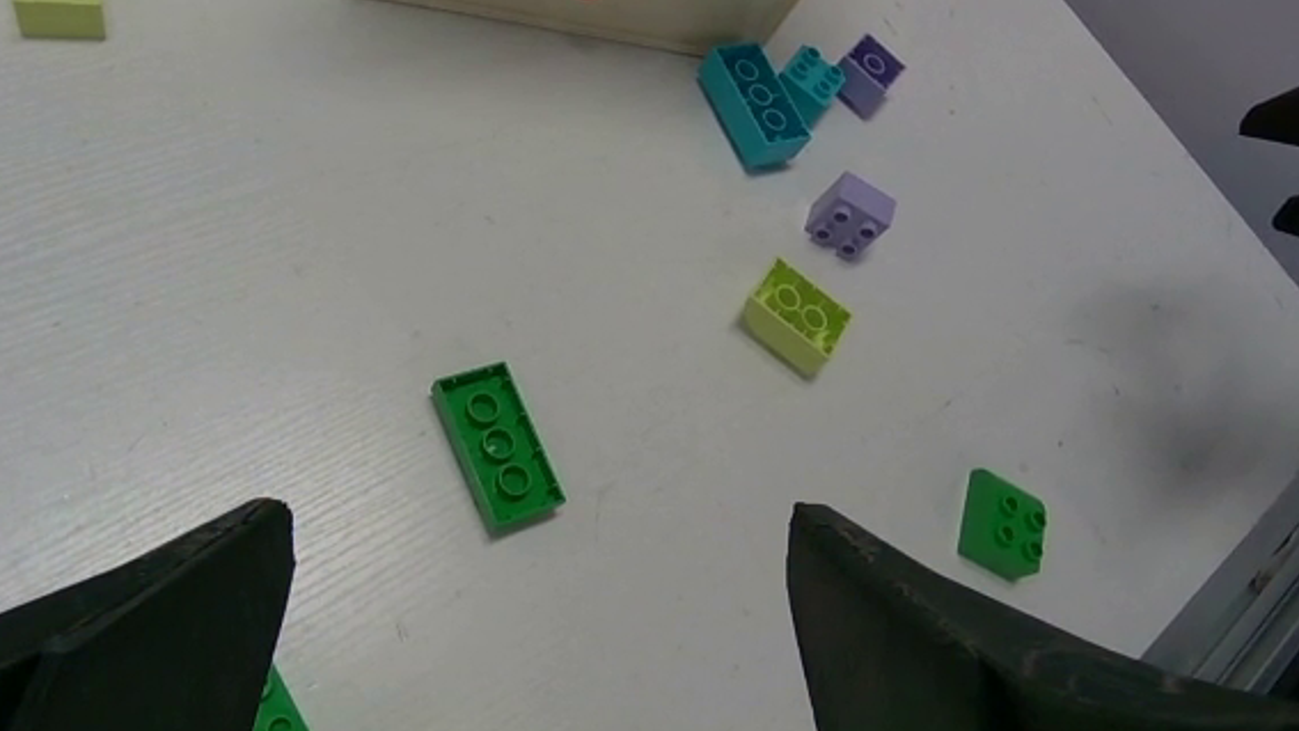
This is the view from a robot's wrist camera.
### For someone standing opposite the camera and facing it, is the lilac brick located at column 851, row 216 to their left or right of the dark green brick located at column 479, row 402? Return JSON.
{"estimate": "left"}

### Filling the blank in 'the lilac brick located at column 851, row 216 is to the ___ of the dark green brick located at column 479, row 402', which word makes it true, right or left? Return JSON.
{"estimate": "right"}

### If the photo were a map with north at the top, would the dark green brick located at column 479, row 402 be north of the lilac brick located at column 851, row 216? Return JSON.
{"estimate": "no"}

